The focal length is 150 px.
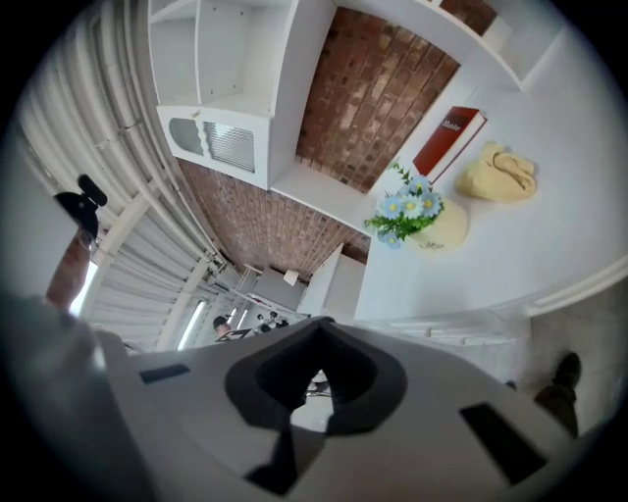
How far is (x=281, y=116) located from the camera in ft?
1.22

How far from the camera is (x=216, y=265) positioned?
266.7 centimetres

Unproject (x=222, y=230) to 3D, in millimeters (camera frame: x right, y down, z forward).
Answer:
(-1491, -287, 2040)

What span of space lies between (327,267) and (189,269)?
2803mm

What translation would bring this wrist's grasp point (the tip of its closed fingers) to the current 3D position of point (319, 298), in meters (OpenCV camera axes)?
(0.010, 0.347, 1.065)

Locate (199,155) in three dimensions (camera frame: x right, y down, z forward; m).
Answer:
(-0.554, -0.437, 0.508)

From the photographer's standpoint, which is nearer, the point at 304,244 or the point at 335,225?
the point at 335,225

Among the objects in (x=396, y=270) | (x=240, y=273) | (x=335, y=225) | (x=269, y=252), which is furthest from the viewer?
(x=240, y=273)

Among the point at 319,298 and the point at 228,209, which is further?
the point at 228,209

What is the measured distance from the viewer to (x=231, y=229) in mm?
1887

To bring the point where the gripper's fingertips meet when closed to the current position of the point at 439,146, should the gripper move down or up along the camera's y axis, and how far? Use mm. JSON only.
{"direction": "up", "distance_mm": 360}

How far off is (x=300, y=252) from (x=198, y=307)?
9.612ft

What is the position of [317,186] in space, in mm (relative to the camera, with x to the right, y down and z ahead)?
(-8, -298, 671)

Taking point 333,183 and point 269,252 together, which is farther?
point 269,252

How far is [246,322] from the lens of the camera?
3609 millimetres

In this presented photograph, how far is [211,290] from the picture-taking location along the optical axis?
132.32 inches

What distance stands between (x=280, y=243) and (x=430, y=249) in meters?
1.60

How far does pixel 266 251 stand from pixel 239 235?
0.44 m

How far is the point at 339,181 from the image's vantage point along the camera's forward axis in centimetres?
73.6

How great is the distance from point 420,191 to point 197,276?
3.57 metres

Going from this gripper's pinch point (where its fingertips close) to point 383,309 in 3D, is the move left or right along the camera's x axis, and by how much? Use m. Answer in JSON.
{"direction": "right", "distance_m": 0.182}

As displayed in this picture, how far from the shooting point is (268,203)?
3.841 ft

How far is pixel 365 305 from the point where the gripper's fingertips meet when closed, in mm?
407

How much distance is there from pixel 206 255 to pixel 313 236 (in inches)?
83.03

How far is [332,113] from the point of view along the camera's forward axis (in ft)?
1.68

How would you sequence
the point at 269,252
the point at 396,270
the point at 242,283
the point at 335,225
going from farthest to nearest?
1. the point at 242,283
2. the point at 269,252
3. the point at 335,225
4. the point at 396,270

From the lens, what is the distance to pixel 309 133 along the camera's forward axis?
0.63m
